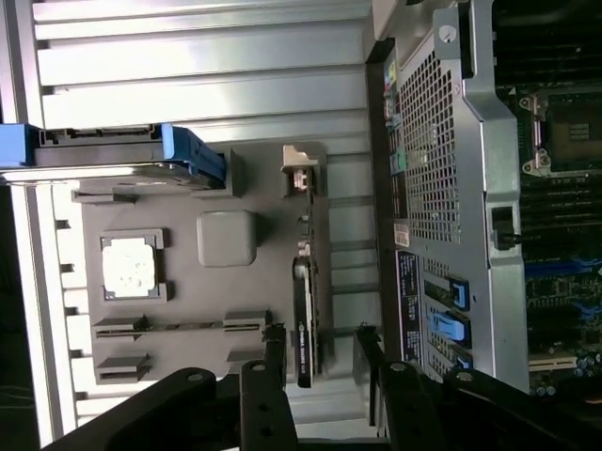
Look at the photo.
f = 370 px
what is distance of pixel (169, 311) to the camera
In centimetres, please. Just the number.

32.9

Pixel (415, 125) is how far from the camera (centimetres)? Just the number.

25.2

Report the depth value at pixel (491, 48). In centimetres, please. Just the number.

17.9

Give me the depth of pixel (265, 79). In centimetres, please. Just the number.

32.9

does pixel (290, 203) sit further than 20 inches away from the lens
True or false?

False.

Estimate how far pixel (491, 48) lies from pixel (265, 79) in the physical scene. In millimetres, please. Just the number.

200

